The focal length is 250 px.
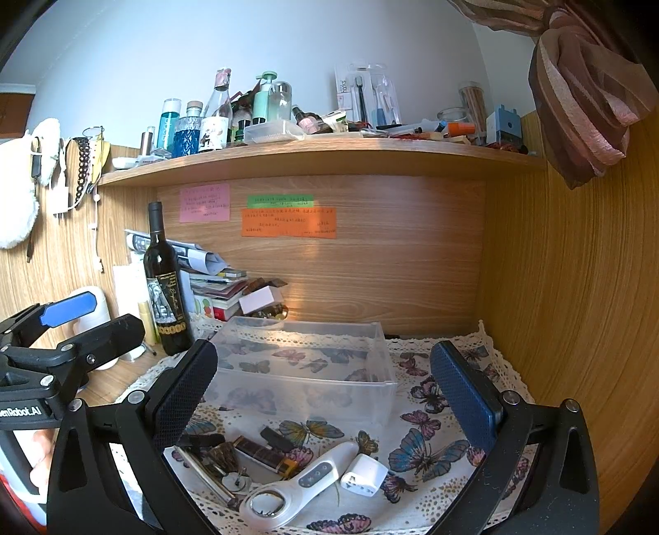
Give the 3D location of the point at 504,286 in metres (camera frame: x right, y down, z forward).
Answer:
(0.309, 0.023, 0.354)

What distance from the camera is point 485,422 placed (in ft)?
0.179

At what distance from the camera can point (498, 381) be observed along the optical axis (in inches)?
12.40

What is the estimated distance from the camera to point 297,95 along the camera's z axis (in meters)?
0.459

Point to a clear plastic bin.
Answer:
(304, 371)

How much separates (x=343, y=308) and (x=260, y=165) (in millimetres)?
332

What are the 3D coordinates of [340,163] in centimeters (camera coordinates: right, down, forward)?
(2.5, -16.3, 35.2)

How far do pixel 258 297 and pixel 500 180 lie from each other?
0.509 m

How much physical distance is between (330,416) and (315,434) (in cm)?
3.3

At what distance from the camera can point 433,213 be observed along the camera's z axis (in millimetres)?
461

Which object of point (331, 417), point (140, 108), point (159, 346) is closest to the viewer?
point (331, 417)

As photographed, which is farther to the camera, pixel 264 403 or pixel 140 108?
pixel 140 108

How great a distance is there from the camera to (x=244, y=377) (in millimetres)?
269

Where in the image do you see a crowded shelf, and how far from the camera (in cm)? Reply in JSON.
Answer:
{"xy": [322, 154], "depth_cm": 29.2}

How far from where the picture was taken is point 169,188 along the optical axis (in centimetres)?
52.6

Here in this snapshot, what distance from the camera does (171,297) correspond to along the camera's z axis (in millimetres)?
391

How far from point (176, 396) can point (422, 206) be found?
1.622 feet

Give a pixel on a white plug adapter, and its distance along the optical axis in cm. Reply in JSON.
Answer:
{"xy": [364, 475], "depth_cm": 17.6}

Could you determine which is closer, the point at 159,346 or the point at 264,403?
the point at 264,403

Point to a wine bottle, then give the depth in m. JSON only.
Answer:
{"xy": [167, 288], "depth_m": 0.384}

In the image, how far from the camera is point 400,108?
43.5 centimetres

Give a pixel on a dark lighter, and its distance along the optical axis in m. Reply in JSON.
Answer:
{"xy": [263, 452], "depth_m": 0.220}
